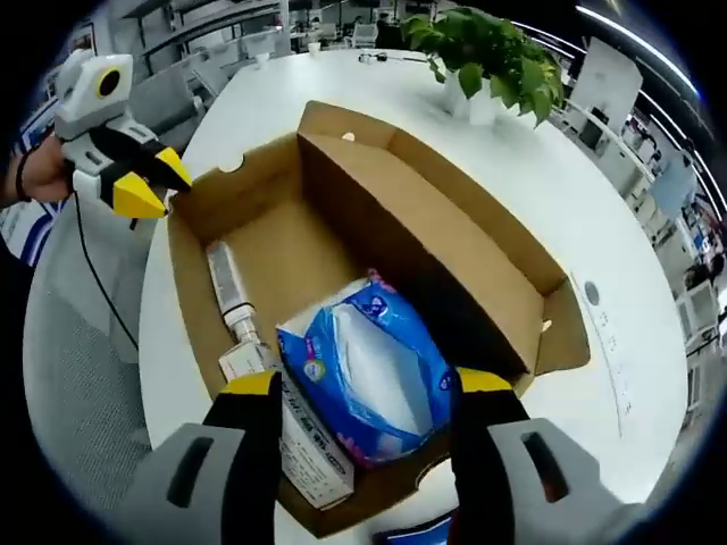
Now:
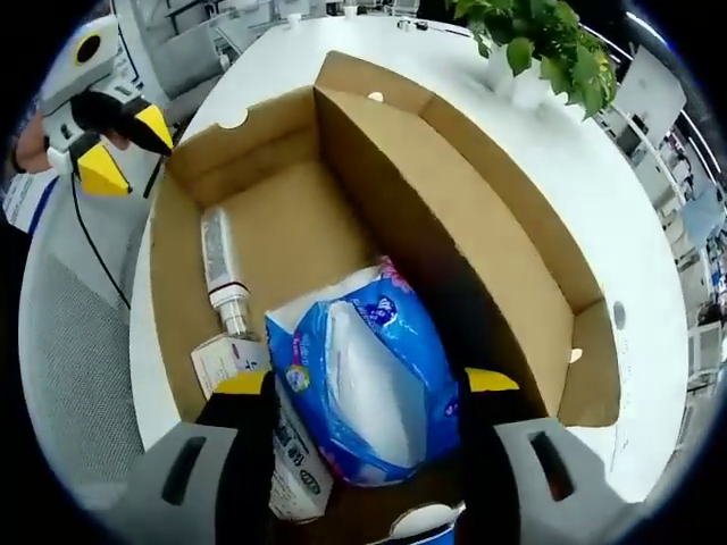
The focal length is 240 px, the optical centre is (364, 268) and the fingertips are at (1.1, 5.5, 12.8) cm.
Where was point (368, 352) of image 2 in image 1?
[369, 339]
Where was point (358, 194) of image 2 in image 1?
[343, 221]
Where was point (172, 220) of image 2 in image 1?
[184, 253]
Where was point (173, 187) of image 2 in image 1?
[179, 225]
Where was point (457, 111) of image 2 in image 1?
[419, 142]
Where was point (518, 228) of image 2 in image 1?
[485, 237]
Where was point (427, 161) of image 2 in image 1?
[398, 190]
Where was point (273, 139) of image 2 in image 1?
[265, 179]
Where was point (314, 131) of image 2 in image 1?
[299, 170]
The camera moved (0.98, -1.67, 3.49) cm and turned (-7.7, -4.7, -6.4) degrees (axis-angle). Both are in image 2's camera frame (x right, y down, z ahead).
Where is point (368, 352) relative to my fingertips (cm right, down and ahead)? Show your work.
Match in image 1: (369, 339)
Lens distortion: small
Without the rotation = (369, 339) rotated by (7.7, 4.7, 6.4) degrees = (382, 307)
Shift in y = 307 - 352 = -45 px
Pixels from centre = 307 - 268 = 39 px
Depth = (focal length * move down - pixels from centre * move ahead) / shift = (240 * (-1.67) - 39 * 3.49) / (-45) = (-400.8 - 136.11) / (-45) = -536.91 / (-45) = 11.9 cm
Right of the camera = (x - centre x) * depth / focal length = (368 - 364) * 11.9 / 240 = 0.2 cm
Down from the camera = (y - centre y) * depth / focal length = (352 - 268) * 11.9 / 240 = 4.2 cm
From the fingertips = (right, down, depth) - fingertips = (0.2, 4.2, 11.9) - (1.1, 5.5, 12.8) = (-0.9, -1.3, -0.9) cm
Would the fingertips close on that exact spot? maybe
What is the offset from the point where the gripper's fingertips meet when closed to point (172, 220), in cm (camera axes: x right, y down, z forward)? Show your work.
Match in image 1: (184, 253)
Lens distortion: too large to triangulate
Depth ~ 14.0 cm
Right of the camera ~ -15.1 cm
Down from the camera ~ -3.7 cm
From the fingertips = (right, down, depth) - fingertips = (-15.1, -3.7, 14.0) - (1.1, 5.5, 12.8) = (-16.2, -9.2, 1.2) cm
Would the fingertips close on that exact spot? no
